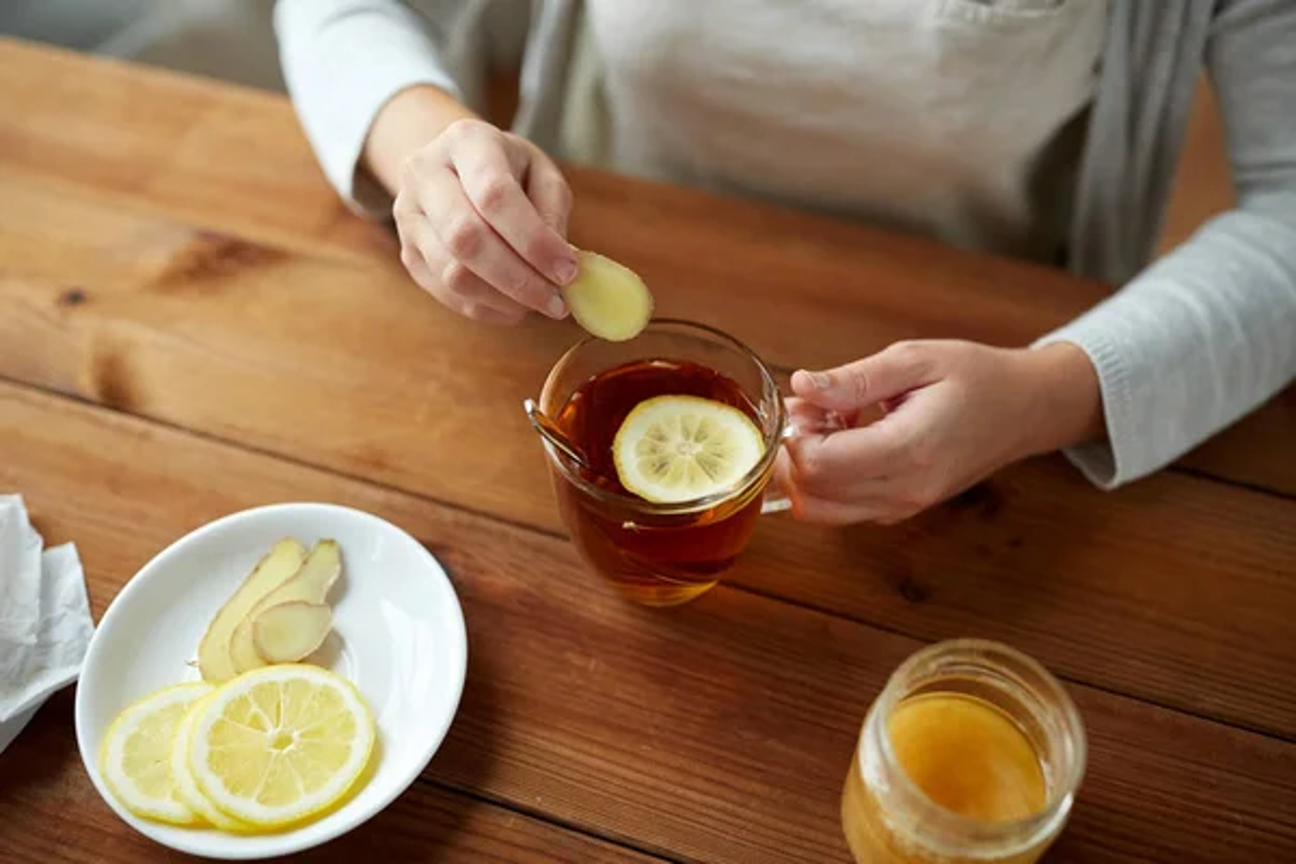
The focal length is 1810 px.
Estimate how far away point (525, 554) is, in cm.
67.3
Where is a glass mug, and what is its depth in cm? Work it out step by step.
Position in the image: (633, 521)
Edges: (657, 320), (662, 605)
Apparent span = sqrt((662 - 657)^2 + (605 - 320)^2) = 285 px
True span ≈ 10.1 cm
Distance from the camera = focal length * true span / apparent span = 1810 * 10.1 / 285 = 64.1 cm
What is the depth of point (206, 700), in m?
0.60
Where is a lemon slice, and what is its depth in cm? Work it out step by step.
Position in the image: (281, 744)
Edges: (193, 774), (370, 713)
Apparent span = sqrt((370 - 193)^2 + (774 - 713)^2) = 187 px
True span ≈ 6.1 cm
Distance from the camera = focal length * true span / apparent span = 1810 * 6.1 / 187 = 59.0 cm
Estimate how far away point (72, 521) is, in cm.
67.7
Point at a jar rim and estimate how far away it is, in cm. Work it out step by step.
Position in the image: (953, 819)
Edges: (919, 651), (1033, 845)
Apparent span = sqrt((1033 - 919)^2 + (845 - 651)^2) = 225 px
True span ≈ 6.8 cm
Distance from the camera = focal length * true span / apparent span = 1810 * 6.8 / 225 = 54.7 cm
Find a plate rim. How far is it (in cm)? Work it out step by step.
Position in the image: (273, 839)
Edges: (100, 795), (454, 588)
Apparent span = sqrt((454 - 100)^2 + (795 - 588)^2) = 410 px
True span ≈ 13.1 cm
Distance from the camera = focal length * true span / apparent span = 1810 * 13.1 / 410 = 57.8 cm
